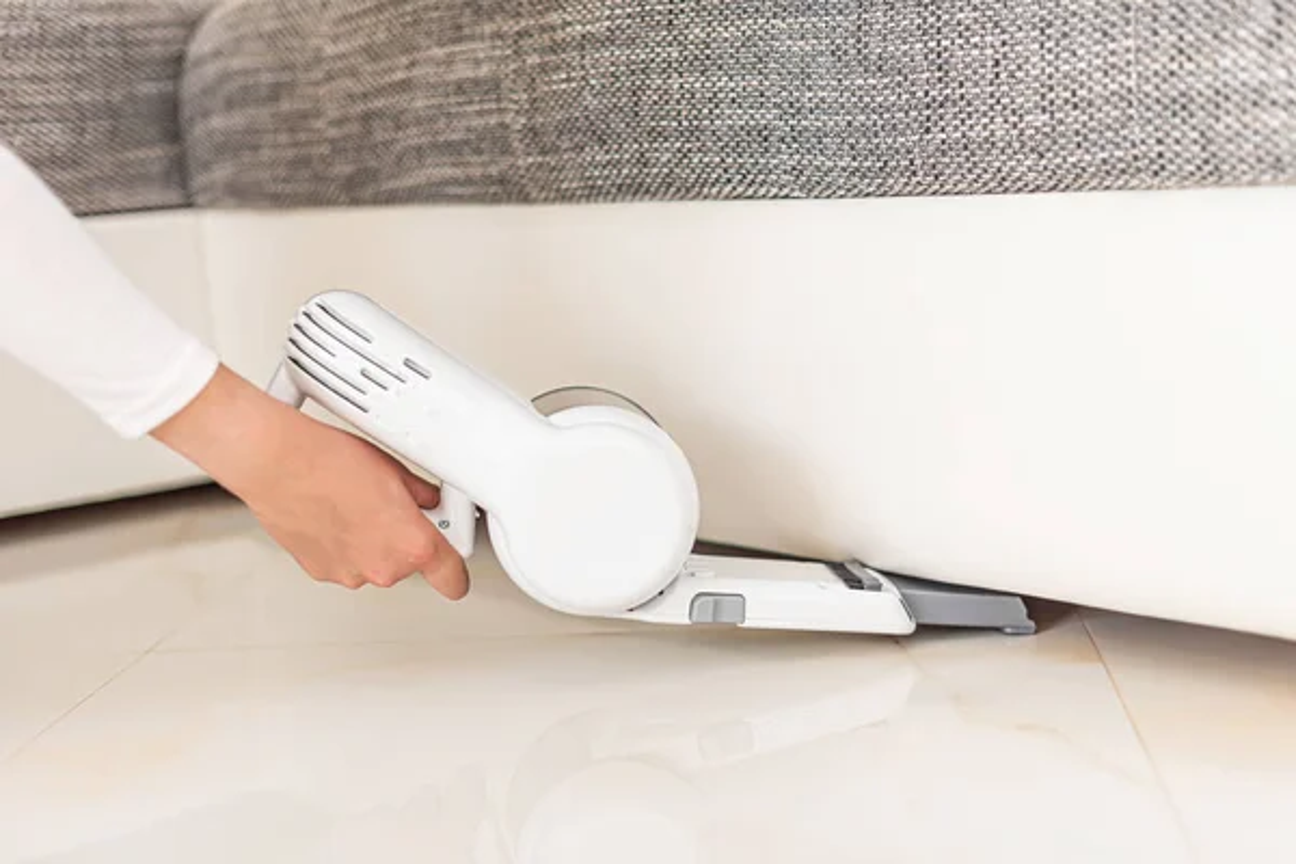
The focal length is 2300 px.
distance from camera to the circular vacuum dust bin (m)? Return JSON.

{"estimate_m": 1.32}

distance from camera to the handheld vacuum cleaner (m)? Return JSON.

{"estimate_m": 1.32}

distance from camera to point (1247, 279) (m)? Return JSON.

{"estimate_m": 1.21}

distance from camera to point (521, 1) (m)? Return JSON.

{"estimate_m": 1.46}

